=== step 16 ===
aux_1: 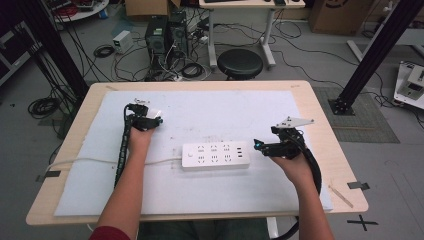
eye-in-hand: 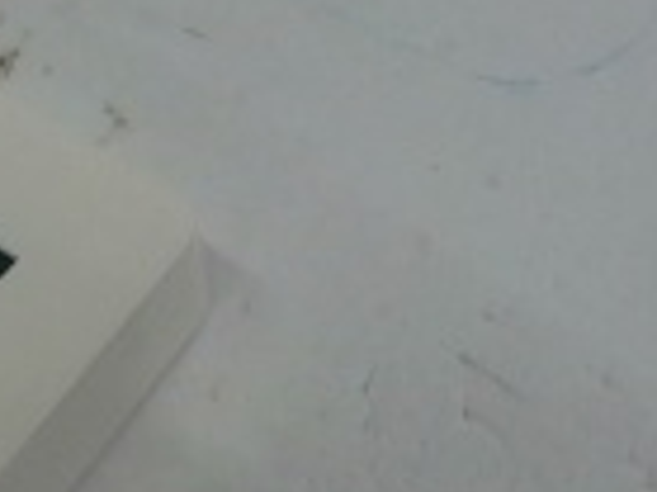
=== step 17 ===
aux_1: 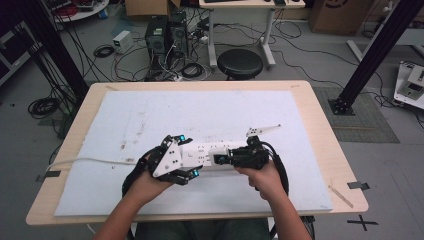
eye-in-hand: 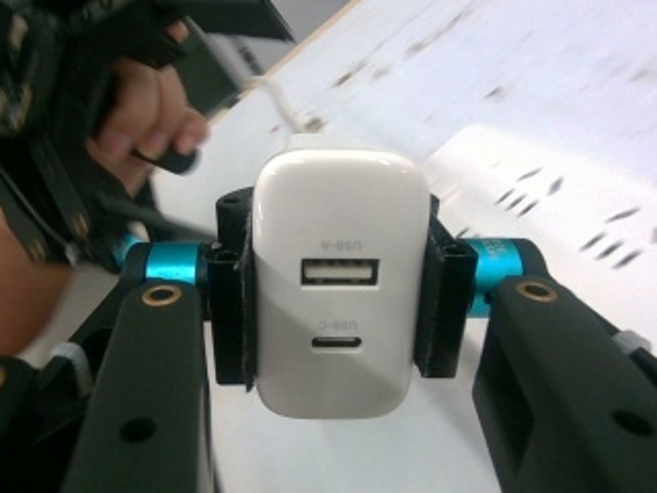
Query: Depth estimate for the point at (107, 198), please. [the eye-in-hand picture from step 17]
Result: From the lens, the point at (107, 198) is about 14.9 cm away.
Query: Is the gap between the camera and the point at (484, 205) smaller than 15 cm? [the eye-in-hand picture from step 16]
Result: no
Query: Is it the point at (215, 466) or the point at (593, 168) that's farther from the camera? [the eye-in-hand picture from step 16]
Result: Depth comparison of the point at (215, 466) and the point at (593, 168): the farther is the point at (593, 168).
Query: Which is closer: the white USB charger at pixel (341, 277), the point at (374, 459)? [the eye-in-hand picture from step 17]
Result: The white USB charger at pixel (341, 277) and the point at (374, 459) differ in depth, and the closer of them is the white USB charger at pixel (341, 277).
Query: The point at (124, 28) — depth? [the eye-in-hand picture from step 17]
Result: Looking through the camera, the point at (124, 28) is about 15.6 cm away.
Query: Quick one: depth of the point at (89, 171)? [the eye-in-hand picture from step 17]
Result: Relative to the camera, the point at (89, 171) sits at a depth of 15.6 cm.
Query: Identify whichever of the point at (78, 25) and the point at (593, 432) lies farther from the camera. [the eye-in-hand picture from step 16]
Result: From the camera's viewpoint, the farther of the point at (78, 25) and the point at (593, 432) is the point at (78, 25).
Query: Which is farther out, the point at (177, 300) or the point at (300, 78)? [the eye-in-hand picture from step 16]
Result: Between the point at (177, 300) and the point at (300, 78), the greater distance from the camera belongs to the point at (300, 78).
